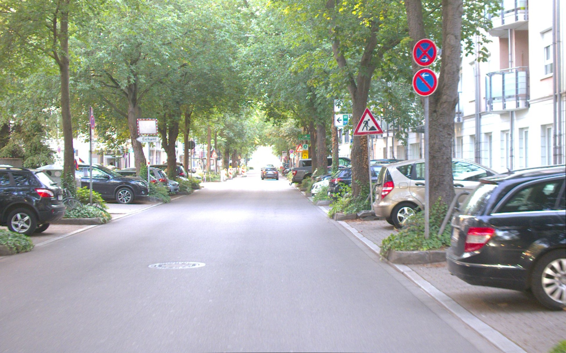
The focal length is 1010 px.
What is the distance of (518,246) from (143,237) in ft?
37.5

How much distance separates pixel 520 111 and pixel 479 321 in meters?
26.9

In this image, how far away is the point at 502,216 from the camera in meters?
10.2

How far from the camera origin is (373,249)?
1728 cm

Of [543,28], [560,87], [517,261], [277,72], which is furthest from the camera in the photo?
[277,72]

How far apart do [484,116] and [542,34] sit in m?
9.44

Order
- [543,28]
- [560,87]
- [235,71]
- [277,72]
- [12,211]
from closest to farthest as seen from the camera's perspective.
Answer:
[12,211], [560,87], [543,28], [277,72], [235,71]

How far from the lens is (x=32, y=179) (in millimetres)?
23424

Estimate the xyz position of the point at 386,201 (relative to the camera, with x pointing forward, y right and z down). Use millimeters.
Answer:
(23700, 2483, 662)

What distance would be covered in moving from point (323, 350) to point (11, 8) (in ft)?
77.7

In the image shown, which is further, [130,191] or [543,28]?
[130,191]

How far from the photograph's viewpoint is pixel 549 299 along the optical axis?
10066mm

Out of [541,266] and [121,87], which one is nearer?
[541,266]

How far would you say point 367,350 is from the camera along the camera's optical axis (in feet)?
26.1

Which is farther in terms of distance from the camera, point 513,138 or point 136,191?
point 136,191

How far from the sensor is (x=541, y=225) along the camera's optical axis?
10030 mm

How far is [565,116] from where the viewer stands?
29.7 meters

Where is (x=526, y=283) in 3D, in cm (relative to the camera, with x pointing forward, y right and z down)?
(1013, 246, 110)

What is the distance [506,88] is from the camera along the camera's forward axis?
34572 mm

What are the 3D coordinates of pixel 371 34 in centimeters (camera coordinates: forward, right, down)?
(2743, 246, -373)

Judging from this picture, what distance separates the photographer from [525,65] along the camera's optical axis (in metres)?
35.0

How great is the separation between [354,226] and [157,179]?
2287 centimetres

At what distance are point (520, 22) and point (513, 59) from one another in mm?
2995
